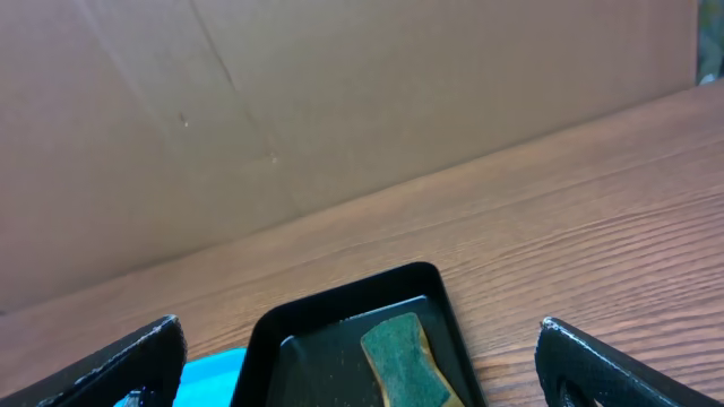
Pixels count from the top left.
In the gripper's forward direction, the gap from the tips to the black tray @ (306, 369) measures 17.3 cm.
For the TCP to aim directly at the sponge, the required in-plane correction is 2.8 cm right and 14.7 cm down.
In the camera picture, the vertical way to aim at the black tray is down.
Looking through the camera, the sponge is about 28.2 cm away.
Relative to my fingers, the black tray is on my left.
